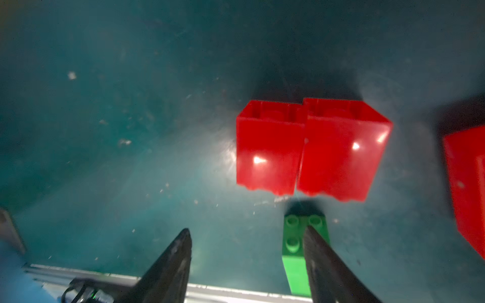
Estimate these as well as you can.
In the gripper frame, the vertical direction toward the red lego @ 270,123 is up.
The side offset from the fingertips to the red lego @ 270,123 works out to 1.3 centimeters right.
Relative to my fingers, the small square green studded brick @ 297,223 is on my right.
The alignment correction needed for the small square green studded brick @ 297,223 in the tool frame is 4.1 centimeters right and 2.1 centimeters down.
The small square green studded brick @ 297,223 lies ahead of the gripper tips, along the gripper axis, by 2.4 centimeters.
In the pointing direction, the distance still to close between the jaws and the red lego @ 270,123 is 1.0 centimeters.
